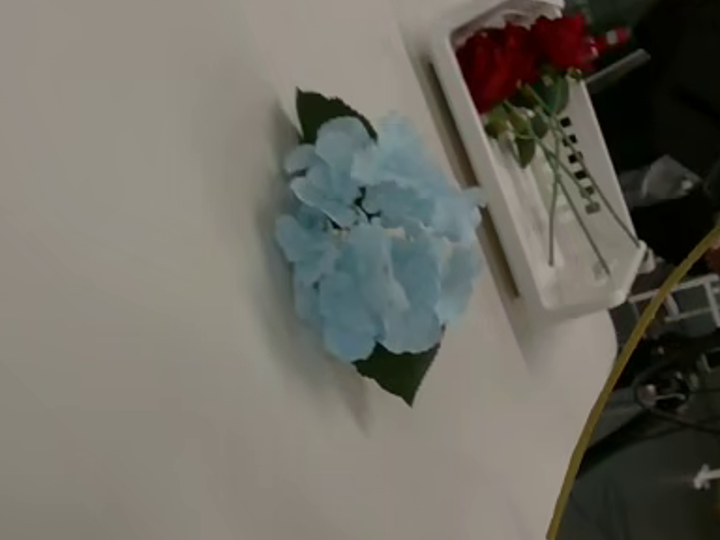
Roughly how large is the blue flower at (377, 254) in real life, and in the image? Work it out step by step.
True size ≈ 13.7 cm
Edges: (377, 139), (377, 344)
Size in pixels = 344 − 139 = 205 px
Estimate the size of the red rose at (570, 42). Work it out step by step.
True size ≈ 7.0 cm
Edges: (538, 47), (594, 40)
Size in pixels = √((594 − 538)² + (47 − 40)²) = 56 px
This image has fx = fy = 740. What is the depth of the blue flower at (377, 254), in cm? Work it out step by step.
Depth = focal length × true size ÷ size in pixels = 740 × 13.7 ÷ 205 = 49.5 cm
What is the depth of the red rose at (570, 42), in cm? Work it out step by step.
Depth = focal length × true size ÷ size in pixels = 740 × 7.0 ÷ 56 = 92.5 cm
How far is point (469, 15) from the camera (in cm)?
76.7
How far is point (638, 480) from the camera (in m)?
3.950
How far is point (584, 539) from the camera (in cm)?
302.2
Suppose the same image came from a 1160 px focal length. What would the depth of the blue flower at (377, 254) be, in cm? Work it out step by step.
Depth = focal length × true size ÷ size in pixels = 1160 × 13.7 ÷ 205 = 77.5 cm
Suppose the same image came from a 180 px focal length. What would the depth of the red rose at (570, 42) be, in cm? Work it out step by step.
Depth = focal length × true size ÷ size in pixels = 180 × 7.0 ÷ 56 = 22.5 cm
